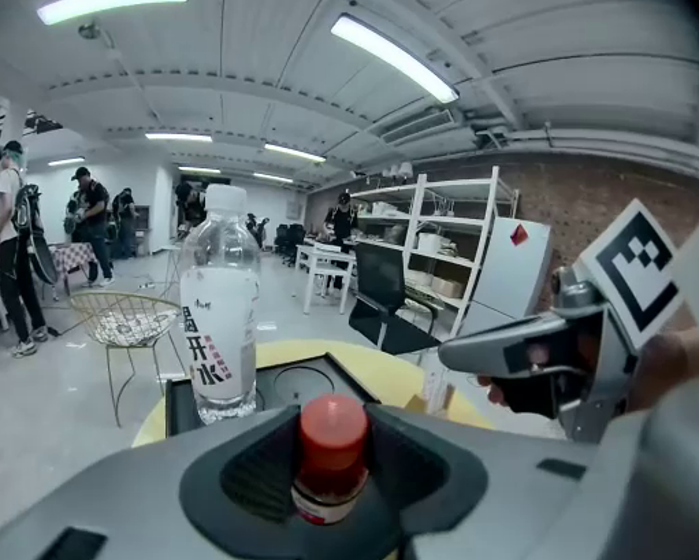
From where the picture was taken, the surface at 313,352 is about 44.8 cm away.
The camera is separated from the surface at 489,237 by 216.1 cm.
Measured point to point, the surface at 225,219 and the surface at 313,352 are 38.4 cm apart.
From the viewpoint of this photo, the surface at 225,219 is 12.7 cm away.
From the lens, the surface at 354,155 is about 431.3 cm away.
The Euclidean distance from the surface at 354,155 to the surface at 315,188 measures 179.1 cm.
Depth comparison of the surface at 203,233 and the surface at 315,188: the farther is the surface at 315,188.
